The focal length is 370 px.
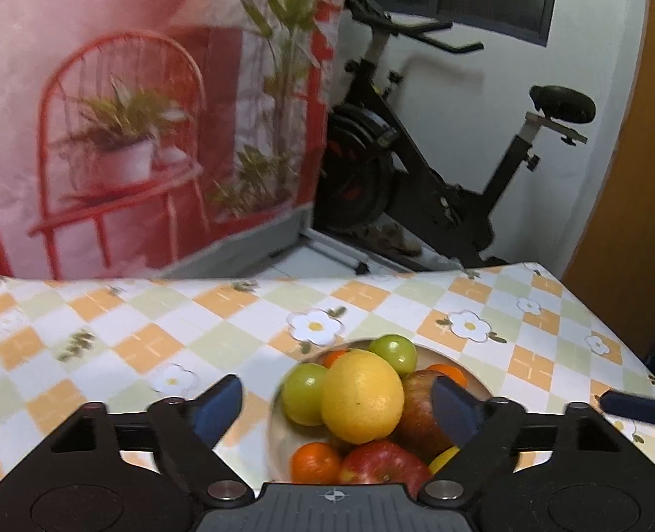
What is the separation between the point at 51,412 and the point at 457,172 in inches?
56.37

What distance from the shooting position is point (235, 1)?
0.702 metres

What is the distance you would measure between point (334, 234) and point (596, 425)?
1.394 m

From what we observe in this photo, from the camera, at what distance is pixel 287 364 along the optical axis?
1.087ft

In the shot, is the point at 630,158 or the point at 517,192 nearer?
the point at 630,158

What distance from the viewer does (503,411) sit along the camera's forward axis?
3.61 inches

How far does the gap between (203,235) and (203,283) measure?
595mm

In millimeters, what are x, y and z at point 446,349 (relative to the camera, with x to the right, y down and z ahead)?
(127, 88, 372)

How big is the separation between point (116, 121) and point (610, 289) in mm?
1142

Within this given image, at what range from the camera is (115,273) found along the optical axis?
0.768 meters

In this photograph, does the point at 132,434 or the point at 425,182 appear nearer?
the point at 132,434

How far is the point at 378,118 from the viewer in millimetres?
1195

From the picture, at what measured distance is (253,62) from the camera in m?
0.850

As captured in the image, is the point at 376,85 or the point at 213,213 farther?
the point at 376,85

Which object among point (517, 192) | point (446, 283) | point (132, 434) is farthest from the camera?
point (517, 192)

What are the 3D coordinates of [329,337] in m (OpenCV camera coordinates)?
(0.002, 0.072, 0.369)

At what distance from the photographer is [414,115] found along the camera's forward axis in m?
1.376

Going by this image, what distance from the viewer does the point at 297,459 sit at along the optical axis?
22.2 centimetres

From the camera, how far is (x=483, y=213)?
1.100 metres

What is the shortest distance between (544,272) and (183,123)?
816mm

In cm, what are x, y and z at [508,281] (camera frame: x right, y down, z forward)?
(27.3, 1.9, 51.2)

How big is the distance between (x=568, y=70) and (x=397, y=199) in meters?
0.825

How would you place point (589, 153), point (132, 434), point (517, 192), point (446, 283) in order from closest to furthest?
point (132, 434), point (446, 283), point (589, 153), point (517, 192)
